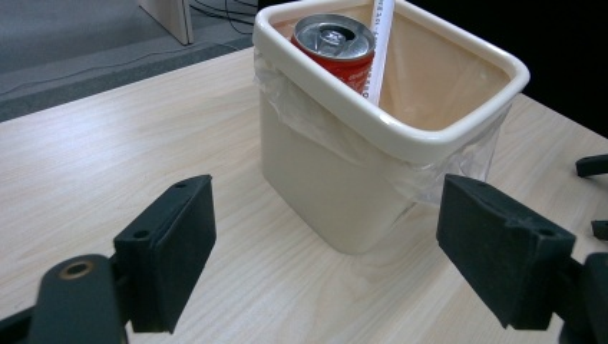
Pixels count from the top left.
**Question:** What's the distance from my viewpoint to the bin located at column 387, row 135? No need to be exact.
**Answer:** It's 0.16 metres away.

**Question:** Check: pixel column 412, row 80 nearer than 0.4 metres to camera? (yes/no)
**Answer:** yes

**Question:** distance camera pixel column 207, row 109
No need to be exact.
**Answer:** Close to 0.37 metres.

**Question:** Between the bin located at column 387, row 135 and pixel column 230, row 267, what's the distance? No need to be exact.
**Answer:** It's about 0.17 metres.

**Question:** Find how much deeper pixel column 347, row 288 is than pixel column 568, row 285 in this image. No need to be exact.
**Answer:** 0.19 metres.

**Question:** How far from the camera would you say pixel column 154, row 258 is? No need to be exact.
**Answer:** Depth: 0.06 metres.

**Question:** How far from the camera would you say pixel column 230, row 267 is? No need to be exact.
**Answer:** About 0.25 metres.

